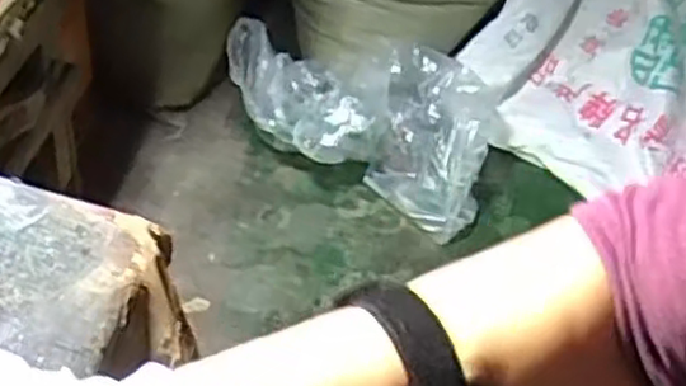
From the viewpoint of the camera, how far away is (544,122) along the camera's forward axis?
4.980 ft

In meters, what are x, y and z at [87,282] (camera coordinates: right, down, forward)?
(-0.154, 0.054, 0.543)

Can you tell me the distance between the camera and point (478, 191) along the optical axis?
1.446m

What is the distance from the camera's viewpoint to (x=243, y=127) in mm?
1524

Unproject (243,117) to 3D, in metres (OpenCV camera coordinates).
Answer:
(-0.172, -0.131, 1.532)

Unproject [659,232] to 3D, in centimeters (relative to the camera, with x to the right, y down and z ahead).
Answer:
(11.5, 1.4, 32.6)

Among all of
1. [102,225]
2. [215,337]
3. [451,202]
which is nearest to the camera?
[102,225]

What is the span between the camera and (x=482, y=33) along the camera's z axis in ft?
5.254

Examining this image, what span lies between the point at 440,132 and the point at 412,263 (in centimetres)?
23.8

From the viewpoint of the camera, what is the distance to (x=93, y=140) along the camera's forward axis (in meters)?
1.371

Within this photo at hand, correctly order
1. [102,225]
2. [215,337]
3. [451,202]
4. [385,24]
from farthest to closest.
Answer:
[385,24]
[451,202]
[215,337]
[102,225]

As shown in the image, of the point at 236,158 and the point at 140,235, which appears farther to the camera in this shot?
the point at 236,158

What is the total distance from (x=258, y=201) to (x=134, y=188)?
7.80 inches

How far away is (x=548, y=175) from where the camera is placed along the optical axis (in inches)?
58.66

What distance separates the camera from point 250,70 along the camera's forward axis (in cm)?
141.2

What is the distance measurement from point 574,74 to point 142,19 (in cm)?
76.0

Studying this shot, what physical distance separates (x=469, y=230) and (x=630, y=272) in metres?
1.043

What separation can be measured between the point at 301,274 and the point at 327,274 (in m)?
0.038

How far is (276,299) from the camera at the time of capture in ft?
4.115

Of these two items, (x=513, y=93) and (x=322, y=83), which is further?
(x=513, y=93)

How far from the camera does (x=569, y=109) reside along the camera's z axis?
1527mm

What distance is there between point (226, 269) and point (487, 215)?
0.418 m

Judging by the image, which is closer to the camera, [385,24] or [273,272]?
[273,272]
